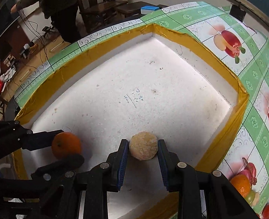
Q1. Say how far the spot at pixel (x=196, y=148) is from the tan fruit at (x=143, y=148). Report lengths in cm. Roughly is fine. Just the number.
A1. 6

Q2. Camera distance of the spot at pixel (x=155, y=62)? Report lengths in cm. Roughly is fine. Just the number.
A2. 17

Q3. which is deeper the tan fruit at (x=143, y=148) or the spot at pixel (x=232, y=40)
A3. spot at pixel (x=232, y=40)

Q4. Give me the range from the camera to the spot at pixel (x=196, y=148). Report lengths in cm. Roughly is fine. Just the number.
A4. 12

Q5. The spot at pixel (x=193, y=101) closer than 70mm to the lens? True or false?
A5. false

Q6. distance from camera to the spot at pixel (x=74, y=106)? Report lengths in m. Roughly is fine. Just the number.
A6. 0.15

